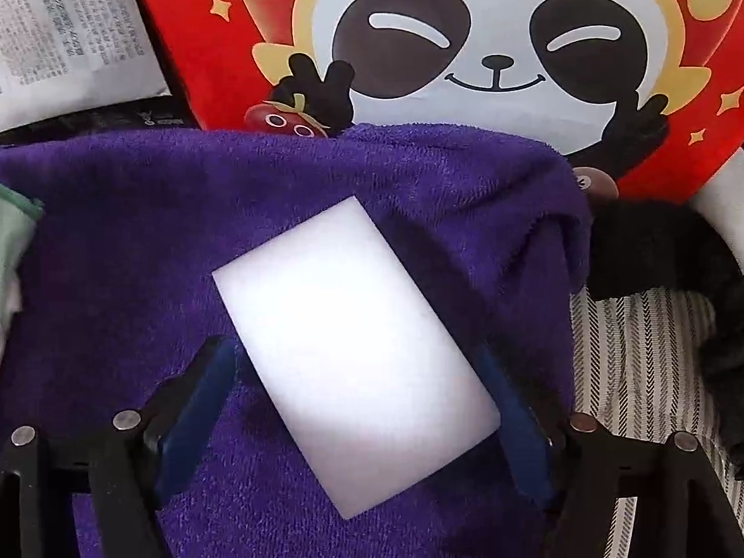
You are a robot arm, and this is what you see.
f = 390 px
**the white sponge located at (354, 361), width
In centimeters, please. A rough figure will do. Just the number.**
5

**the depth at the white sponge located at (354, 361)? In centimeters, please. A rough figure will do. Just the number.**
10

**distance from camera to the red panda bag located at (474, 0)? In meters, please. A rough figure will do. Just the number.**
0.08

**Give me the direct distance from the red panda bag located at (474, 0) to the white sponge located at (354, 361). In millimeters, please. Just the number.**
98

